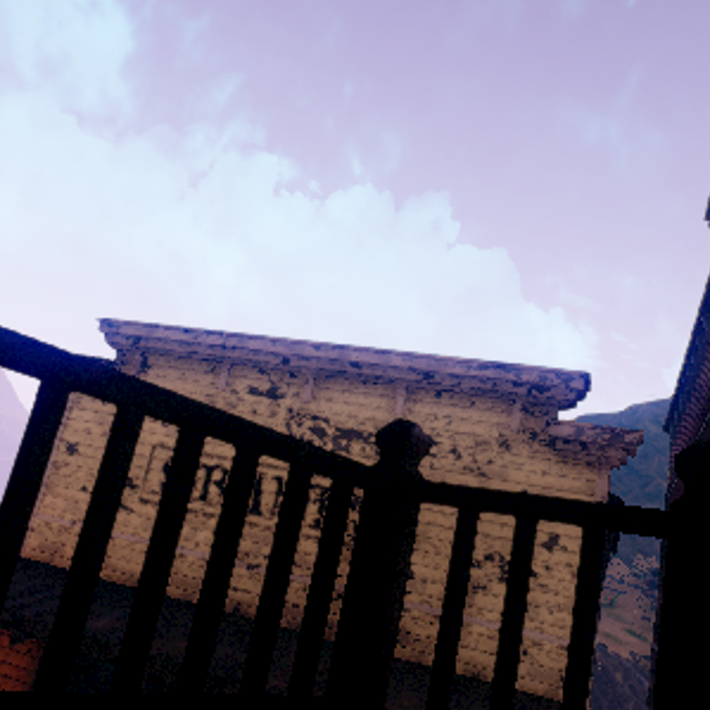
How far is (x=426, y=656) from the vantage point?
37.6 ft

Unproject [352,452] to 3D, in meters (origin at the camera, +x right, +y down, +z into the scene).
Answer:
(-0.06, 1.62, 12.76)

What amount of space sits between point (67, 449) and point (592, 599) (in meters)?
13.9

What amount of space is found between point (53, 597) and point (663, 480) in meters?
50.1

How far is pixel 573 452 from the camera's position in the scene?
38.0ft

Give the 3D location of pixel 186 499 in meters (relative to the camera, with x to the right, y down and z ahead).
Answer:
(-0.42, 0.36, 1.88)

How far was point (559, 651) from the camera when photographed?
10945mm

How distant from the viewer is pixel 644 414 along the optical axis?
62.4 metres

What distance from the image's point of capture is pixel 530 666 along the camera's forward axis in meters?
11.0

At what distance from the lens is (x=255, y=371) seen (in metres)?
13.8

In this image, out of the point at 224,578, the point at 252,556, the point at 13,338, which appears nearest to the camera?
the point at 13,338

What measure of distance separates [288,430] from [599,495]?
5.15 meters

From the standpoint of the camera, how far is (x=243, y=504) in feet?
6.65

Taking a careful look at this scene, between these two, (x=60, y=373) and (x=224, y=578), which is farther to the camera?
(x=224, y=578)

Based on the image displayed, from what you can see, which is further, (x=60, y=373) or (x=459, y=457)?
(x=459, y=457)

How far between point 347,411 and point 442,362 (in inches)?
73.2

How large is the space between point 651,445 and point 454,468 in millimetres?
50455

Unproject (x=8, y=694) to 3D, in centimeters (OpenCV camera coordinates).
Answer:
(-73, 71, 158)

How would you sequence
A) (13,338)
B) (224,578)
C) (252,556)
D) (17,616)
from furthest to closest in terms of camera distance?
(252,556)
(17,616)
(224,578)
(13,338)

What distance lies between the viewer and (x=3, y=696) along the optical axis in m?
1.56

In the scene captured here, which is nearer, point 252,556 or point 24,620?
point 24,620

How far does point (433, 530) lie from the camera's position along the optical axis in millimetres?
11986

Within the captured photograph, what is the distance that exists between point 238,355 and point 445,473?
4310 mm
